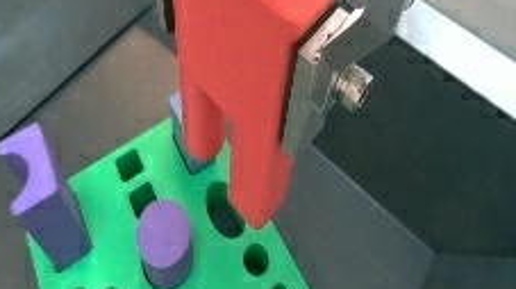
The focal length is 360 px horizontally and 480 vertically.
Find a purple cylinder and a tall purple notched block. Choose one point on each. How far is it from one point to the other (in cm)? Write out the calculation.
Purple cylinder: pixel (162, 237), depth ≈ 31.9 cm
Tall purple notched block: pixel (46, 205), depth ≈ 28.6 cm
Gap across the image ≈ 9.3 cm
Depth gap = 31.9 - 28.6 = 3.3 cm
Total distance = √(gap across the image² + depth gap²) = √(9.3² + 3.3²) = 9.9 cm
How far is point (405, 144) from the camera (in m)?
0.39
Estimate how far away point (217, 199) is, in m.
0.43
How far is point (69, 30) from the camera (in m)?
0.52
